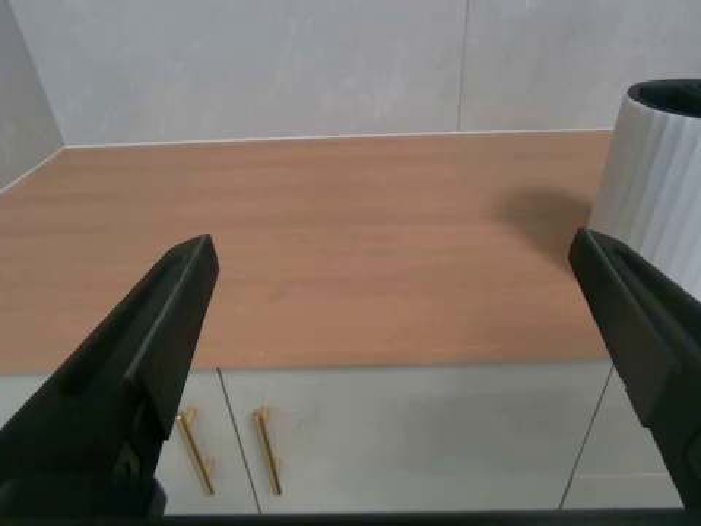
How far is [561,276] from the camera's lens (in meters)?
0.503

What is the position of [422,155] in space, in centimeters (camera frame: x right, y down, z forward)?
(12.5, -18.5, 81.4)

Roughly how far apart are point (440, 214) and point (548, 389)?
26.5 centimetres

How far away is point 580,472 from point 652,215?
346 millimetres

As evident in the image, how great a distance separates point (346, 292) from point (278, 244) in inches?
5.21

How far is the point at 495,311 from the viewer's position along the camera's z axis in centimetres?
46.1

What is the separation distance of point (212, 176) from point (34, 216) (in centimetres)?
25.7

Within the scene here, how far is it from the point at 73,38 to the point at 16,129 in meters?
0.185

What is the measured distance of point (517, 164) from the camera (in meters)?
0.772

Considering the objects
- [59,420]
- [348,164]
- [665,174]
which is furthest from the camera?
[348,164]

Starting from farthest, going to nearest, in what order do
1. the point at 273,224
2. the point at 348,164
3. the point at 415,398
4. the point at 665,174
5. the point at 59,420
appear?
the point at 348,164 > the point at 273,224 > the point at 415,398 > the point at 665,174 > the point at 59,420

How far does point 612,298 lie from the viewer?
105 mm

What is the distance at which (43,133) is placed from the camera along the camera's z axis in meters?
0.838

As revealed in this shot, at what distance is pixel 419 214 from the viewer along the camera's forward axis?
634 millimetres

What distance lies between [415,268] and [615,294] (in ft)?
1.394

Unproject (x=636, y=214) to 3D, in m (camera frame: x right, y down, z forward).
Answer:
(0.255, -0.044, 0.413)

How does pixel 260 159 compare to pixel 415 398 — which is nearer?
pixel 415 398

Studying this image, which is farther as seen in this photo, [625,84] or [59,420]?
[625,84]

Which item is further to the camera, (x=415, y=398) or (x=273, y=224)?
(x=273, y=224)

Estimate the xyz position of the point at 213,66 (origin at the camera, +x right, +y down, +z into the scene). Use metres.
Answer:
(-0.242, -0.349, 0.844)

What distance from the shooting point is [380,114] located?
0.893 metres

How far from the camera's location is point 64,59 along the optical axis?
32.86 inches

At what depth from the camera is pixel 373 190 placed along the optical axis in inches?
27.59
